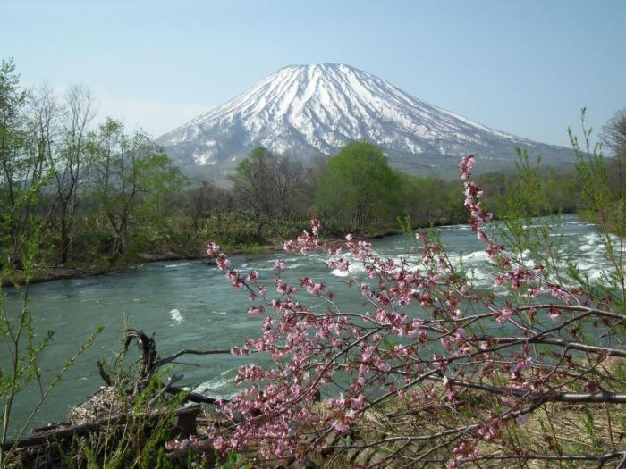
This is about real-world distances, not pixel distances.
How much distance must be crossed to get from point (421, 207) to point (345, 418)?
52444 millimetres

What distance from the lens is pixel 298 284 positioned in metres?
16.2

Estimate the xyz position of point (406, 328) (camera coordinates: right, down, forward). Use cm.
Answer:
(45, 45, 239)

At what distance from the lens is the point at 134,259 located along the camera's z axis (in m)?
25.8

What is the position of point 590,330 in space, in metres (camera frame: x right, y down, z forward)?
(4.33, 1.49, 7.79)

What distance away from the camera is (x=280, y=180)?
4725 cm

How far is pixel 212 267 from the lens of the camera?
2362 cm

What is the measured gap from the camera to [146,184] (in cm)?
3002

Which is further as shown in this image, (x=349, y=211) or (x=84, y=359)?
(x=349, y=211)

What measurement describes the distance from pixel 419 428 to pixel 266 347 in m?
1.37

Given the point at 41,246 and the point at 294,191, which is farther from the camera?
the point at 294,191

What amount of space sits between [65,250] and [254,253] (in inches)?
412

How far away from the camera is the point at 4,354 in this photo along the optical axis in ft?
31.7

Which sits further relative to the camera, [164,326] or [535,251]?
[164,326]

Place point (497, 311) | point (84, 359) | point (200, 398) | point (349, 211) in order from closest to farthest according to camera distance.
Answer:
point (497, 311) < point (200, 398) < point (84, 359) < point (349, 211)

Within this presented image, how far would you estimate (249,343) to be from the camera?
3.68m

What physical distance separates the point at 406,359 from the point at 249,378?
1142mm

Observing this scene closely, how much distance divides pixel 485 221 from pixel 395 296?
32.3 inches

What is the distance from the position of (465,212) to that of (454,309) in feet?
169

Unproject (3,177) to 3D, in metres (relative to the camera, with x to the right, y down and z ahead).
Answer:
(-12.63, -2.33, 20.38)

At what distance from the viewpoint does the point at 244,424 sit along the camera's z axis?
283cm

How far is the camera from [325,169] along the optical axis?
2012 inches

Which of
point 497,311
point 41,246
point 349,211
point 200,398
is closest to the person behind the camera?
point 497,311
